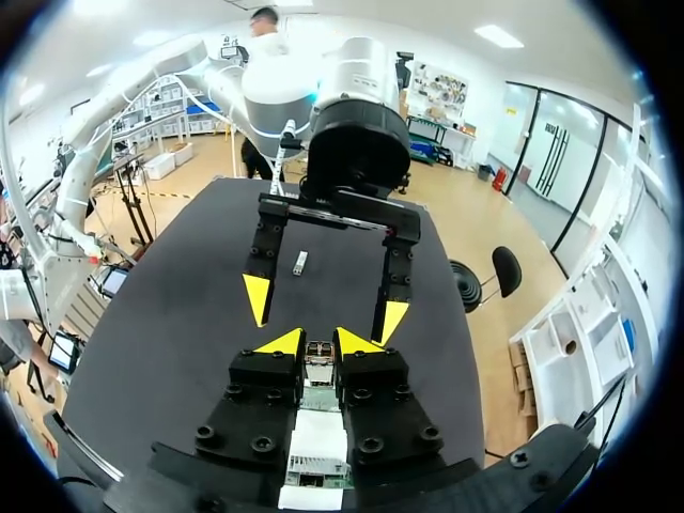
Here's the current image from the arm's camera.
Question: How far is point (494, 221) located from point (143, 266)?
A: 3130 mm B: 4383 mm
Answer: A

Question: How far is point (196, 158) located from point (236, 268)?
A: 3215 mm B: 1867 mm
Answer: A

Question: How far is point (307, 228) located from point (188, 310)?
A: 197 mm B: 301 mm C: 460 mm D: 704 mm
Answer: B

Question: Is point (188, 310) located more distant from the camera compared to point (236, 268)?
A: No B: Yes
Answer: A

Question: Quick one: point (307, 228) or point (494, 221), which is farther out from the camera?
A: point (494, 221) B: point (307, 228)
Answer: A

Question: Estimate how far from the lens point (196, 158) is.
A: 743 mm B: 2709 mm C: 1419 mm D: 389 mm
Answer: B

